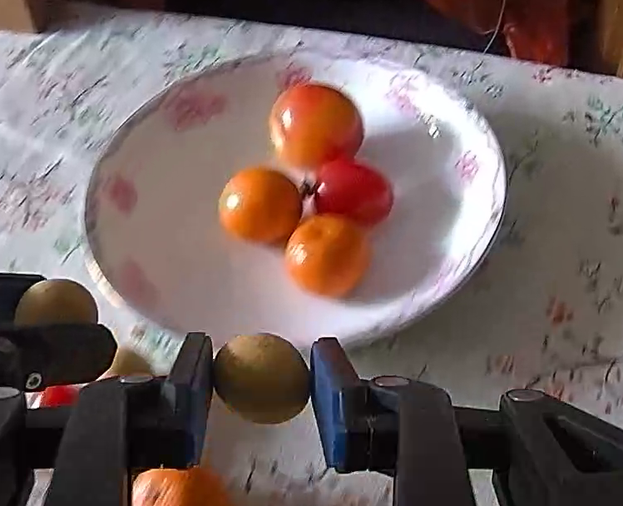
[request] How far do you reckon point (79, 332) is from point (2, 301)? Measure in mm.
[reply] Best guess: 39 mm.
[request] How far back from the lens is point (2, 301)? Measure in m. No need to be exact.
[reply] 0.17 m.
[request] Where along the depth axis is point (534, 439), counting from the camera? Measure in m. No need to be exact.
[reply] Somewhere near 0.08 m.
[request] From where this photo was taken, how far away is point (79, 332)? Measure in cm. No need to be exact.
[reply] It's about 15 cm away.
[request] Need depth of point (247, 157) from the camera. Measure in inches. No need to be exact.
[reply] That's 12 in.
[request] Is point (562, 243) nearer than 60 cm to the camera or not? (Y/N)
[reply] Y
